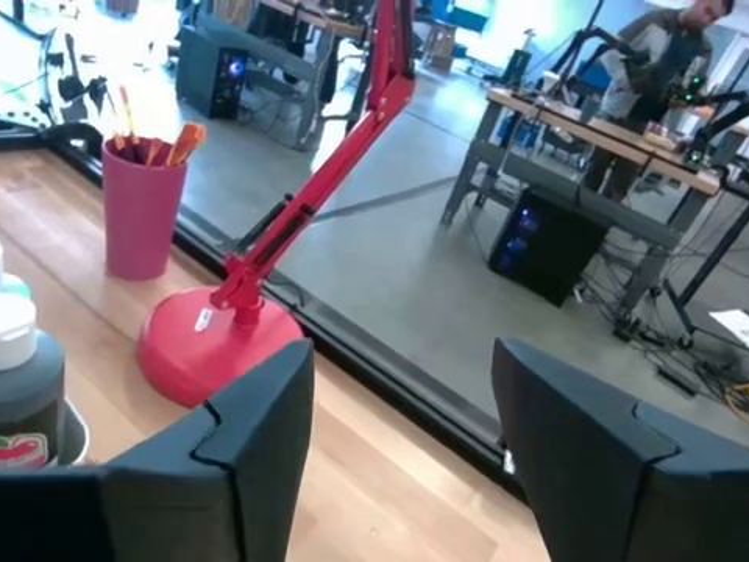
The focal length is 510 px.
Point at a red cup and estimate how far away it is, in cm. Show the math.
Pixel: (142, 188)
Opposite edges: (105, 209), (177, 209)
Span in pixels = 177 − 105 = 72 px
Physical span ≈ 6.6 cm
Depth = focal length × physical span ÷ span in pixels = 510 × 6.6 ÷ 72 = 46.8 cm
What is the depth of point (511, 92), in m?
2.69
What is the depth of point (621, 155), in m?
2.53
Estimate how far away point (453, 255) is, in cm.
279.6
